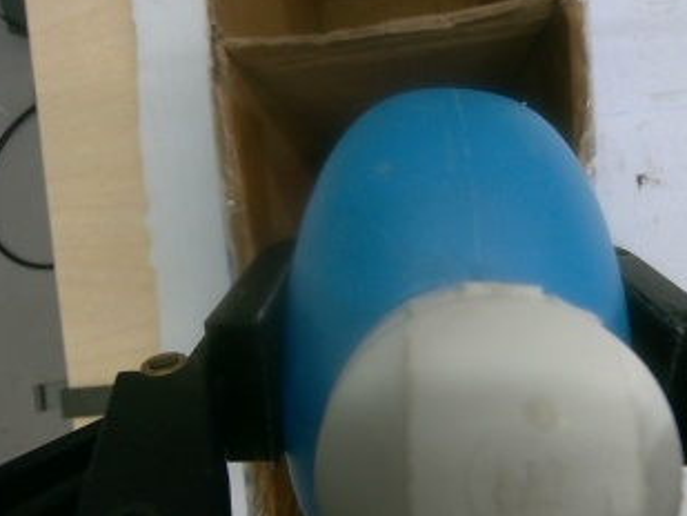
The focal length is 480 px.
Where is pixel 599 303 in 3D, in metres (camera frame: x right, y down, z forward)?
(0.041, 0.007, 0.073)

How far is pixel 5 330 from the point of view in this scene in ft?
3.768

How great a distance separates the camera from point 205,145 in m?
0.317

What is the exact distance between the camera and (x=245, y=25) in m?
0.156

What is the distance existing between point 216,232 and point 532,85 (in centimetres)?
22.1

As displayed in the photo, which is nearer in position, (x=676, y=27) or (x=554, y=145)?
(x=554, y=145)

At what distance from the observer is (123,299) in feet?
1.141

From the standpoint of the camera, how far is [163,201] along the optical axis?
32.4 cm

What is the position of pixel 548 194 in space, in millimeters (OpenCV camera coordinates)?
(34, -11, 77)

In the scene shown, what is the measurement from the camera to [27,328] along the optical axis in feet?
3.734

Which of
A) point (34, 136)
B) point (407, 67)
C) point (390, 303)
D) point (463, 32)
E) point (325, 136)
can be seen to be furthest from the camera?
point (34, 136)

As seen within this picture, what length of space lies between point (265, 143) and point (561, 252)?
0.377 feet

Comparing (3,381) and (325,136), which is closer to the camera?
(325,136)

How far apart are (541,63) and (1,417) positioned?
136.6cm

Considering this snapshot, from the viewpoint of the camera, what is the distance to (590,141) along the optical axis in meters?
0.121

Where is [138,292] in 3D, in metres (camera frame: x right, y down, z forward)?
(-0.138, 0.024, 0.345)

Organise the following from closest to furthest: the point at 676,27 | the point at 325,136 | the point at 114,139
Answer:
1. the point at 325,136
2. the point at 676,27
3. the point at 114,139

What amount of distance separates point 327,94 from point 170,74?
18.9 centimetres

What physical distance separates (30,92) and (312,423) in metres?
1.298

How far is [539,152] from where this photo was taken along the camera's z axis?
0.270 ft

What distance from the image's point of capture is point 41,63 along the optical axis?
1.177 ft

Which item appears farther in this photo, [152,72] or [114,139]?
[114,139]

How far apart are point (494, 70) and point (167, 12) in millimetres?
249
